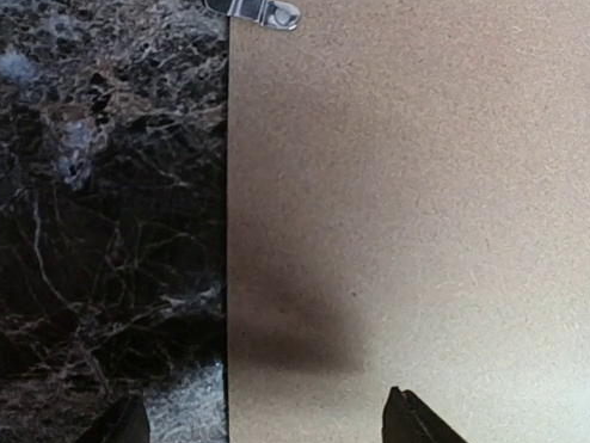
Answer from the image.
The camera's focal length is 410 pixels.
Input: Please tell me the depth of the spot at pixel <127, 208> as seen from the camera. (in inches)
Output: 3.5 in.
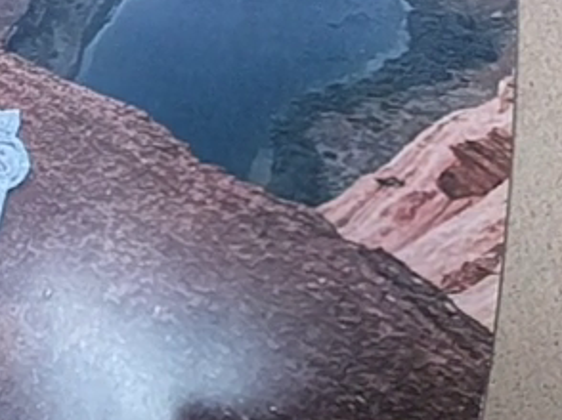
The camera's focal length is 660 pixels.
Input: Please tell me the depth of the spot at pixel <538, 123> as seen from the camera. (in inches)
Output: 4.0 in.
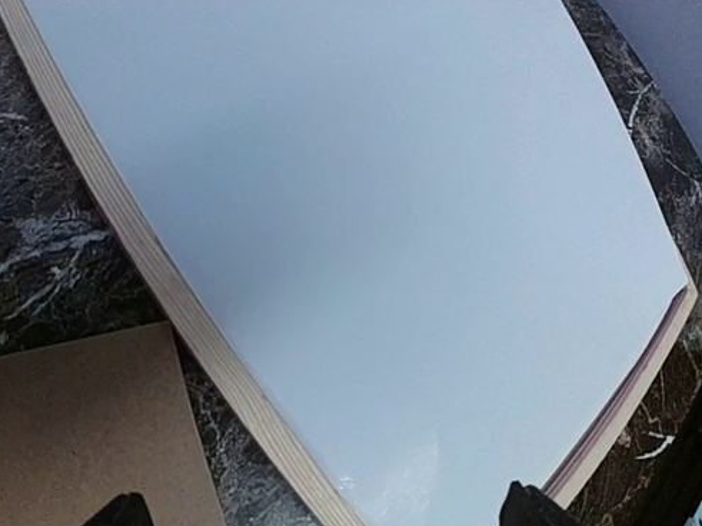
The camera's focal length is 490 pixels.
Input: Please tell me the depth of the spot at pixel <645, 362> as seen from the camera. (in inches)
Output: 11.8 in.
